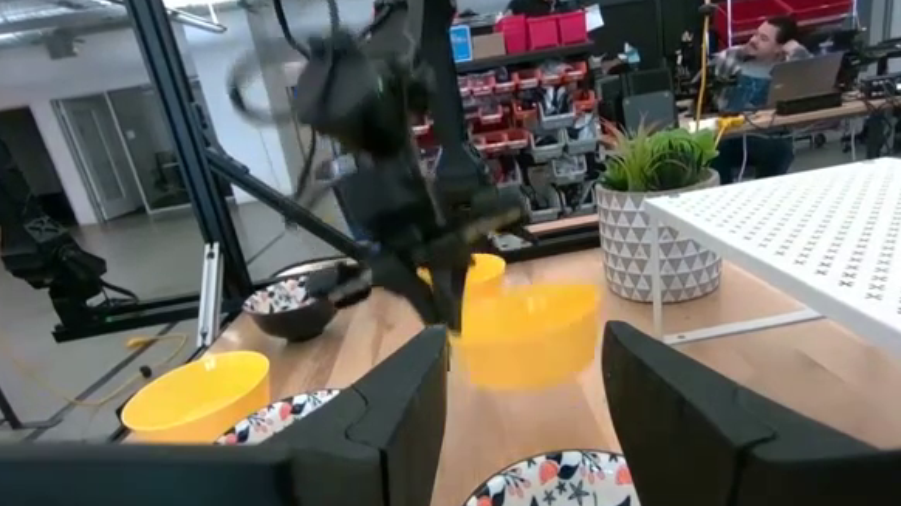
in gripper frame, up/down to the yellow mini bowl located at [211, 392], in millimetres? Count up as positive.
-224

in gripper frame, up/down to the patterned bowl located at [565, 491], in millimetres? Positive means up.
-155

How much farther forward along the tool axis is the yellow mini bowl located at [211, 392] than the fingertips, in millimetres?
294

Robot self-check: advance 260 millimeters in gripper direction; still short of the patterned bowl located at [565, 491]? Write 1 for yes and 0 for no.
0

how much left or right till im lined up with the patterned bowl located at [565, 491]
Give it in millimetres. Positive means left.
-38

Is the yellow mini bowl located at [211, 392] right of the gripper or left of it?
left

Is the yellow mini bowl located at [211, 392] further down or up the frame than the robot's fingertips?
down

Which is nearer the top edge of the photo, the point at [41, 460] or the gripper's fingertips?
the gripper's fingertips

